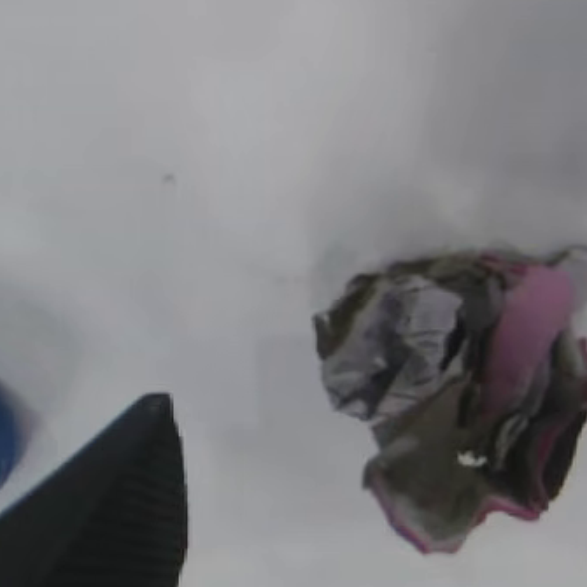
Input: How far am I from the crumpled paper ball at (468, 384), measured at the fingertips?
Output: 0.5 in.
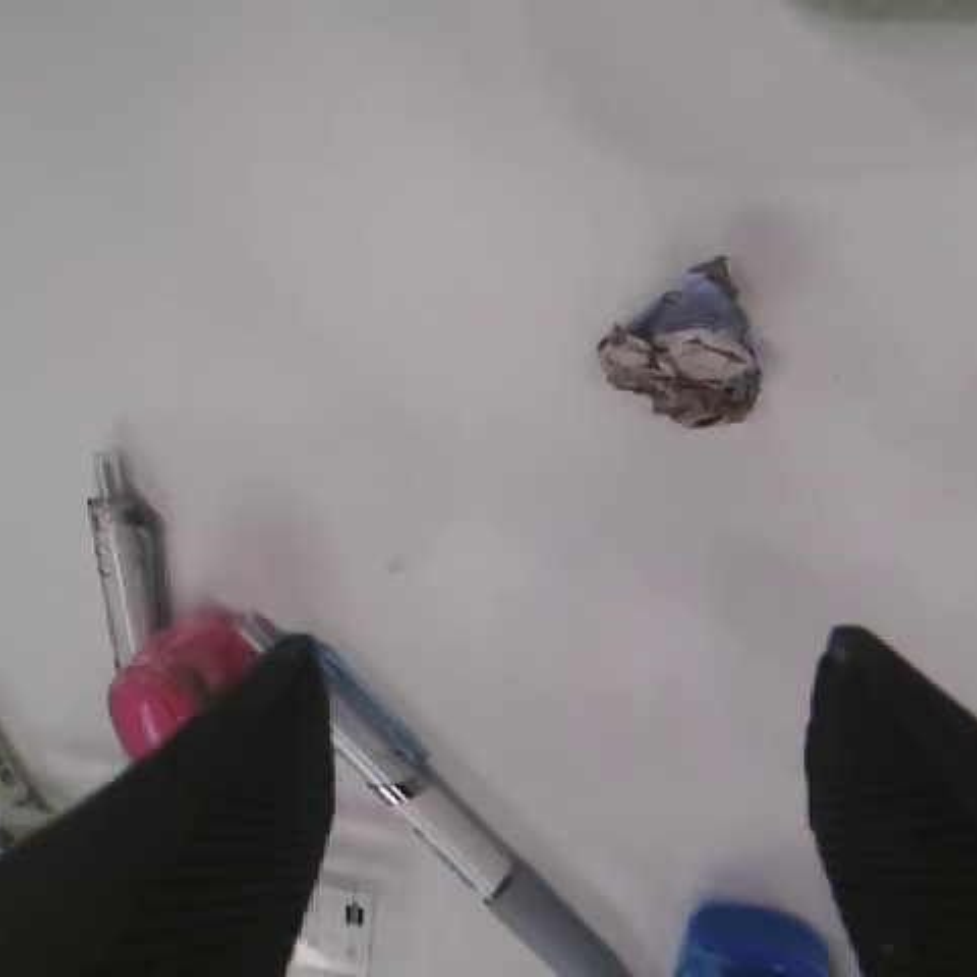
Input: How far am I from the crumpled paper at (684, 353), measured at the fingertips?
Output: 4.3 in.
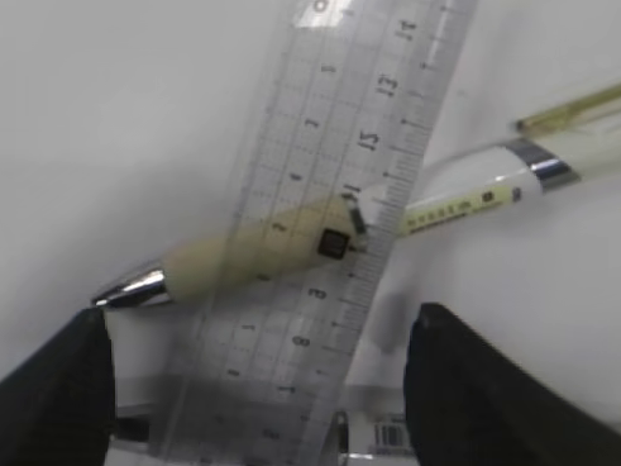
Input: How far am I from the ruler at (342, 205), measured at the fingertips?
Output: 1.2 in.
